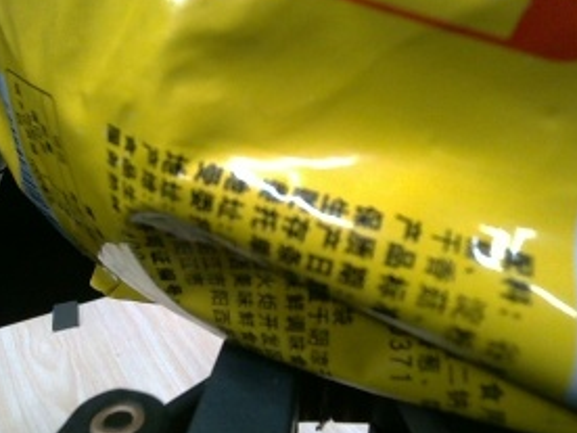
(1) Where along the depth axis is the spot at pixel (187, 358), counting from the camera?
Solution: Approx. 332mm
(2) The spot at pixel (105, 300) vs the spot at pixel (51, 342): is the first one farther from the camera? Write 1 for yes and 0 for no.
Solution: 1
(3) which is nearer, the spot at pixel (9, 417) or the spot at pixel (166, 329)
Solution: The spot at pixel (9, 417)
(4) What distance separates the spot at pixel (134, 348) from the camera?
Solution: Approx. 345mm
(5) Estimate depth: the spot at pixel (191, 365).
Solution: Approx. 324mm
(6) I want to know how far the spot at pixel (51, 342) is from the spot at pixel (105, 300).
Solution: Approx. 68mm
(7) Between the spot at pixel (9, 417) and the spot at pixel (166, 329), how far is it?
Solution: Approx. 125mm
